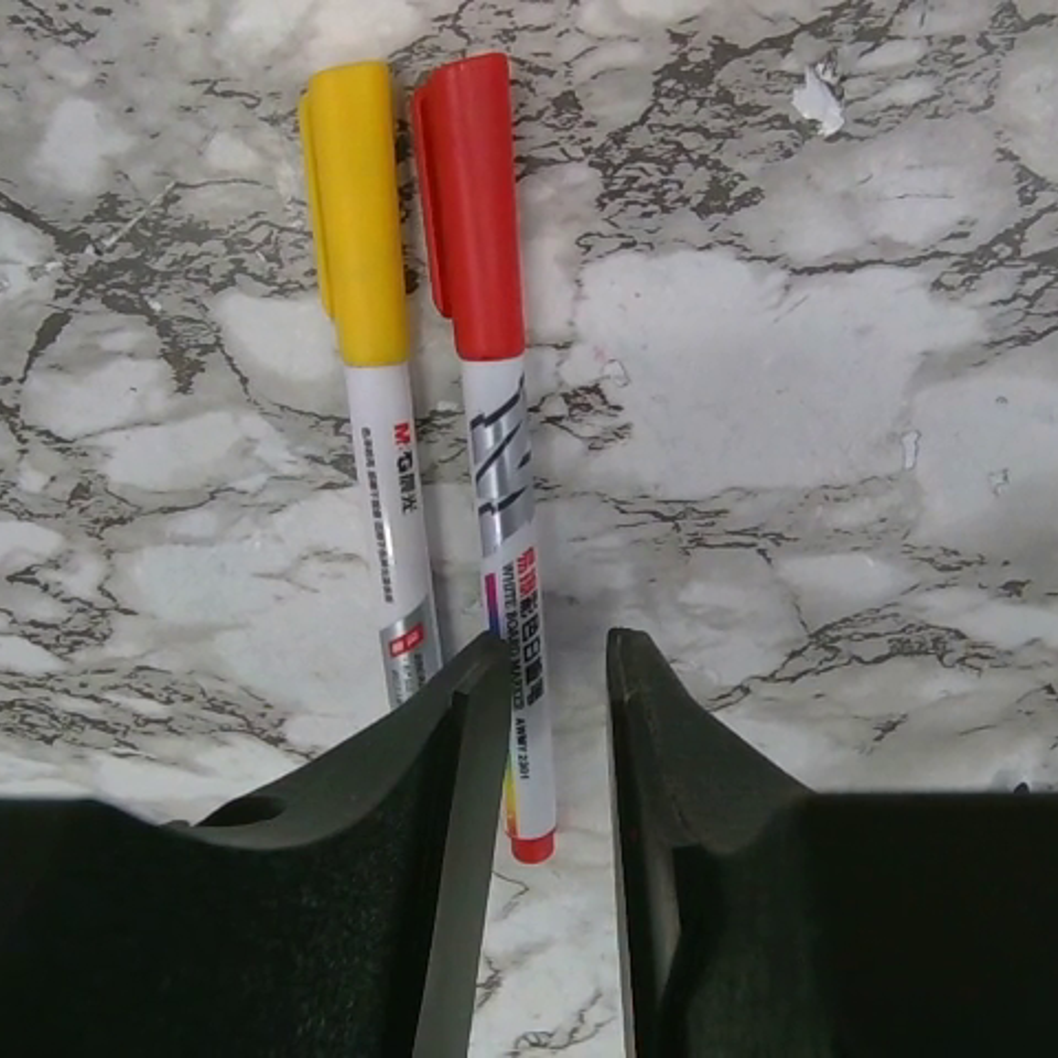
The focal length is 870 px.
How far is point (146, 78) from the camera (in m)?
0.127
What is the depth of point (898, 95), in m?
0.127
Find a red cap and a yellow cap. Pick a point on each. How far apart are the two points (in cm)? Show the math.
Red cap: at (461, 109), depth ≈ 11.7 cm
Yellow cap: at (349, 104), depth ≈ 11.9 cm
Gap across the image ≈ 1.6 cm
Depth gap = 11.9 − 11.7 = 0.2 cm
Total distance = √(gap across the image² + depth gap²) = √(1.6² + 0.2²) = 1.6 cm
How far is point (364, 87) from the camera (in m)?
0.118
